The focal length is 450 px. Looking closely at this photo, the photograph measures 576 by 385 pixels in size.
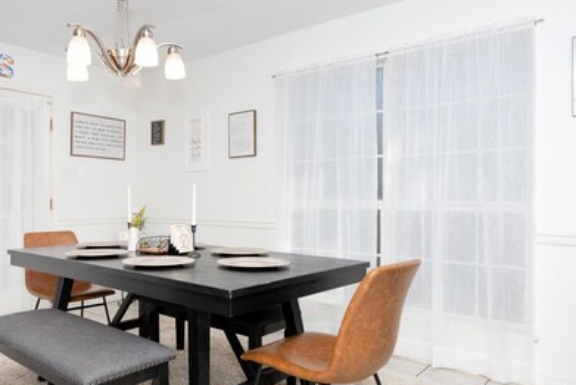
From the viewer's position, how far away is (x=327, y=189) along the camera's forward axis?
3463mm

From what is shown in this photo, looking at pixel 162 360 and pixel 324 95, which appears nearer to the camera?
pixel 162 360

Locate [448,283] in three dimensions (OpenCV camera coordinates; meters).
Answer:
(0.99, 0.58, 2.98)

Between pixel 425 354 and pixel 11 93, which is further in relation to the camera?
pixel 11 93

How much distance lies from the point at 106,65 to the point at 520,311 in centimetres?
271

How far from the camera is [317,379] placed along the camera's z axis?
1.59 meters

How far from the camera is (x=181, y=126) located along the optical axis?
443 cm

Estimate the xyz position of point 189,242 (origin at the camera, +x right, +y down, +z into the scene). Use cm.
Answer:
(-52, 26, 231)

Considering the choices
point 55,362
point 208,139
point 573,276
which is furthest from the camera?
point 208,139

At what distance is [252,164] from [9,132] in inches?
84.3

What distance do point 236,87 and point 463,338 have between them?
266 cm

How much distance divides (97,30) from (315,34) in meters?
1.72

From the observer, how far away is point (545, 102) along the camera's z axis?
2.76m

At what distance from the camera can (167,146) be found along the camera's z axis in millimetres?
4549

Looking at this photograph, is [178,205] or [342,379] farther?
[178,205]

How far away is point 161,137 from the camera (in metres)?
4.60

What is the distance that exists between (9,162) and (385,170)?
10.2 feet

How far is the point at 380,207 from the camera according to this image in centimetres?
325

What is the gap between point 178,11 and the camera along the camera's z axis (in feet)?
10.4

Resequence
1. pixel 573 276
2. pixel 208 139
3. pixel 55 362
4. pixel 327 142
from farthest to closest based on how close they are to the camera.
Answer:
1. pixel 208 139
2. pixel 327 142
3. pixel 573 276
4. pixel 55 362

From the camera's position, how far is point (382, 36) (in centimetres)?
330

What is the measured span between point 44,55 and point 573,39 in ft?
13.1

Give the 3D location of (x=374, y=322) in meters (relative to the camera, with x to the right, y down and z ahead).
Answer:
(0.29, 0.45, 1.62)
